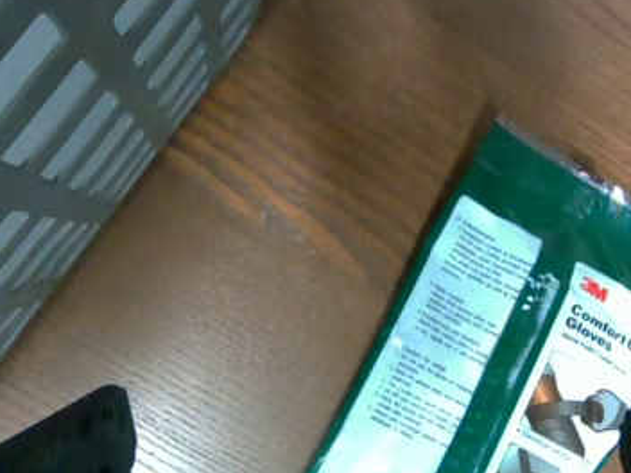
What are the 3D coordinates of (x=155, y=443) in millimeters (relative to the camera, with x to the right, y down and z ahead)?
(-74, 96, 284)

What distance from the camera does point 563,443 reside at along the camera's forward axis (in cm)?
26.6

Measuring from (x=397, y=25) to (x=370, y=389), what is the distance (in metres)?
0.190

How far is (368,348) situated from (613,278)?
130 millimetres

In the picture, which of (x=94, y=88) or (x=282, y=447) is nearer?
(x=94, y=88)

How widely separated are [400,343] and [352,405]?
3.7 centimetres

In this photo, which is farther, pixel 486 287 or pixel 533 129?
pixel 533 129

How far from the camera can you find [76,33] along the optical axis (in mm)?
115

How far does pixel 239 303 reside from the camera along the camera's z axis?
0.291 m

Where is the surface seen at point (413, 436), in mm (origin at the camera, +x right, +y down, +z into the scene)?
(47, 94, 276)

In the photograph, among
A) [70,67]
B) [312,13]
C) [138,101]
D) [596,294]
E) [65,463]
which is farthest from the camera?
[312,13]

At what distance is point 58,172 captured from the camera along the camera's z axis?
15.4 cm

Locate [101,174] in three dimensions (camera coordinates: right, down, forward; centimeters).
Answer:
(-6.6, -1.9, 18.8)

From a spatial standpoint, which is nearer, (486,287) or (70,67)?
(70,67)

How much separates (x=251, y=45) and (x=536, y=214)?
17.0cm

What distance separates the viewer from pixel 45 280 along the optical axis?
0.732 ft

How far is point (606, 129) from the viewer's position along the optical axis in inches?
12.24

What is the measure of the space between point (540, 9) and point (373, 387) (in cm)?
22.8

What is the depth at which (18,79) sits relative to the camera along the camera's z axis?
0.353 feet

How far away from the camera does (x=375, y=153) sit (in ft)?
0.989

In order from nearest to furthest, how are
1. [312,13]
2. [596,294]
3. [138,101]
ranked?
1. [138,101]
2. [596,294]
3. [312,13]

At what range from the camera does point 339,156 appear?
300 mm

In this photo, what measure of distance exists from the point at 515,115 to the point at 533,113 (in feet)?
0.035
